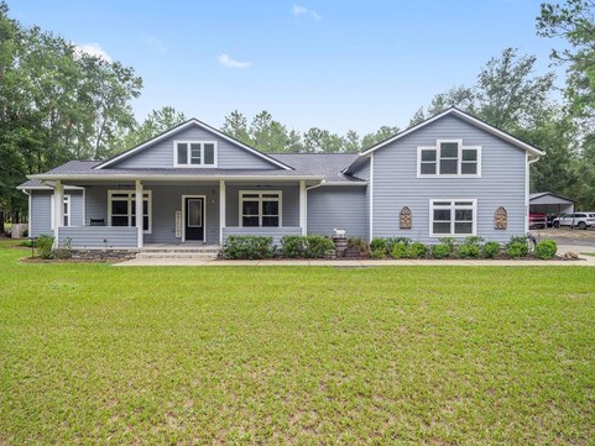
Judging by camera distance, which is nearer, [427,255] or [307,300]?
[307,300]

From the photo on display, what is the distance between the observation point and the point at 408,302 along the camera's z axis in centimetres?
685

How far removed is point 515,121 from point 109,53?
4230 centimetres

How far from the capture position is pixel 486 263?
1227 centimetres

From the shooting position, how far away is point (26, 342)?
4639mm

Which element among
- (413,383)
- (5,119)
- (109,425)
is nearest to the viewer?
(109,425)

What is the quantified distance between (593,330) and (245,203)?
13083mm

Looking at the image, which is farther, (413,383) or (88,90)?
(88,90)

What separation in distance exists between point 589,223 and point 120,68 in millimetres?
47455

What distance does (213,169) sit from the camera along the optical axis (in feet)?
49.4

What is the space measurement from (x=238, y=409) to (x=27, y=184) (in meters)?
22.3

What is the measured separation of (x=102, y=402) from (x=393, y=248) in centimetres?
1174

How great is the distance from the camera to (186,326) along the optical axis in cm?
538

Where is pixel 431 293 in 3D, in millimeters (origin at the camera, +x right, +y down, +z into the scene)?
(2861, 1515, 7579)

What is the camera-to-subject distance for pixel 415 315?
236 inches

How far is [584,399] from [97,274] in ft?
34.8

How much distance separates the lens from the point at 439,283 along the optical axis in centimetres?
863

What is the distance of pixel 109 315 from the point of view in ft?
19.4

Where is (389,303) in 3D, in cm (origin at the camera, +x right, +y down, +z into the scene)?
(175, 155, 676)

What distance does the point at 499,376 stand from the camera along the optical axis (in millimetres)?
3968

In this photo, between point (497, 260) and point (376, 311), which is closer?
point (376, 311)

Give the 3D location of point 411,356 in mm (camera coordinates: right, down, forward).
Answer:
(1428, 1686, 4437)

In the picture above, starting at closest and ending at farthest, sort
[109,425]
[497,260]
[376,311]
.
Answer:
[109,425] < [376,311] < [497,260]
